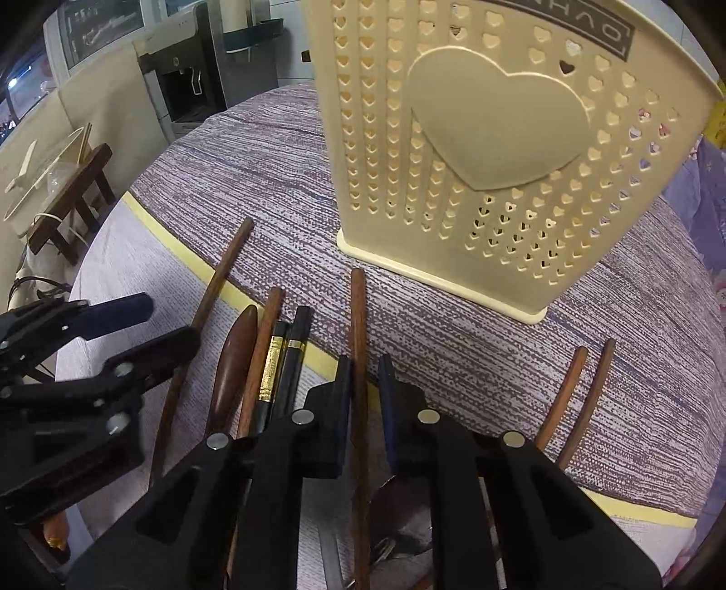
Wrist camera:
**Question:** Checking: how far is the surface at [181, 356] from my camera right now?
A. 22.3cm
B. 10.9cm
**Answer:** B.

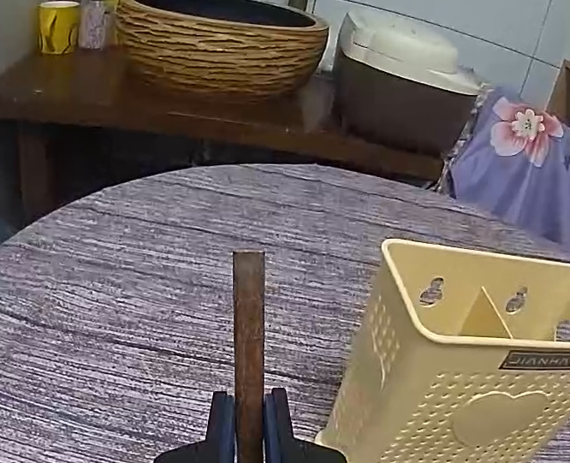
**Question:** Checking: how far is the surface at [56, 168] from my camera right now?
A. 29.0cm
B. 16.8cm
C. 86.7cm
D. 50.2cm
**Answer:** C.

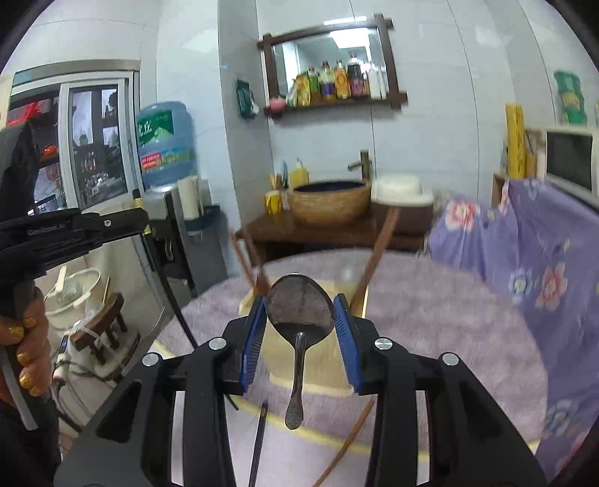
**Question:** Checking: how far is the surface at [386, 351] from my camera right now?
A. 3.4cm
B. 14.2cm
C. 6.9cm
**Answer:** C.

